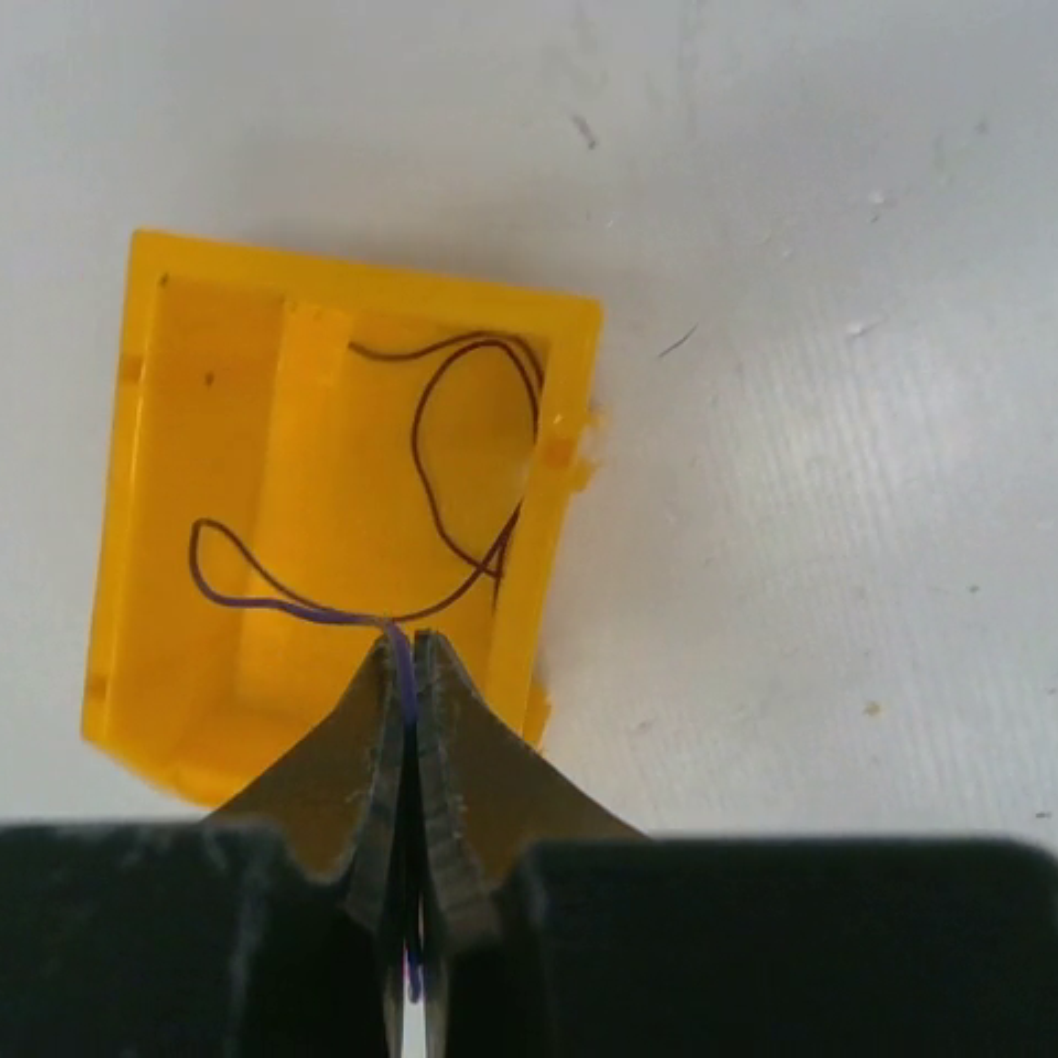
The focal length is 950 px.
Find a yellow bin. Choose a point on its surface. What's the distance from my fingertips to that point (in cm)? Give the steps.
Where the fingertips would meet: at (399, 637), depth ≈ 14.9 cm
Yellow bin: at (285, 347), depth ≈ 31.1 cm
Ahead = object depth − fingertip depth = 31.1 − 14.9 = 16.2 cm
Right of the fingertips ≈ -3.8 cm
Down from the fingertips ≈ -7.5 cm
Distance = √(ahead² + right² + down²) = √(16.2² + (-3.8)² + (-7.5)²) = 18.3 cm
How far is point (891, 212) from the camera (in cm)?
26.2
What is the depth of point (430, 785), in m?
0.086
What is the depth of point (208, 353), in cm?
26.9
